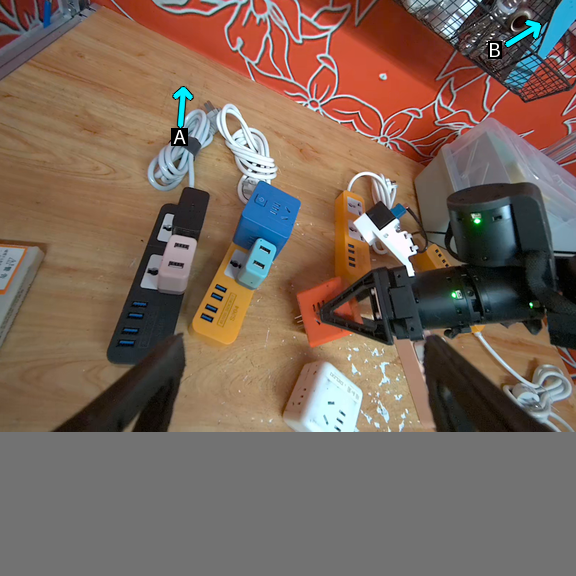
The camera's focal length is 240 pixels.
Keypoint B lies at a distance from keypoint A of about 22.1 in.
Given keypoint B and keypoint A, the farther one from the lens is keypoint A.
